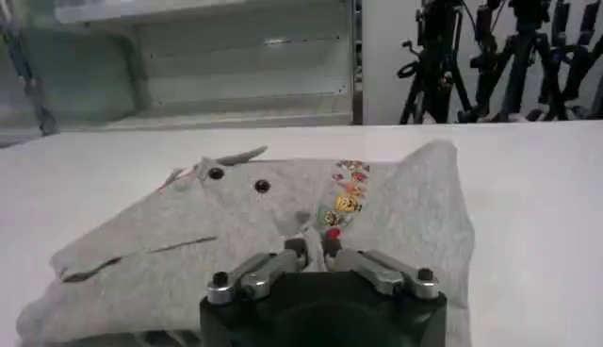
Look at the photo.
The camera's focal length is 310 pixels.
Input: What's the camera's distance to the spot at (528, 254) (centimeters)?
Output: 21.6
Input: Quick one: the spot at (333, 147) or the spot at (567, 238), which is farther out from the camera?
Output: spot at (333, 147)
Input: how far apart the spot at (431, 110) and the spot at (312, 16)
(Unit: centimeters)
Output: 58.3
Input: What is the direct line distance between the spot at (342, 103) and the spot at (147, 310) (centimeters)?
Output: 101.5
Input: Between the spot at (431, 110) and the spot at (312, 16), which is nearer the lens?
Output: spot at (431, 110)
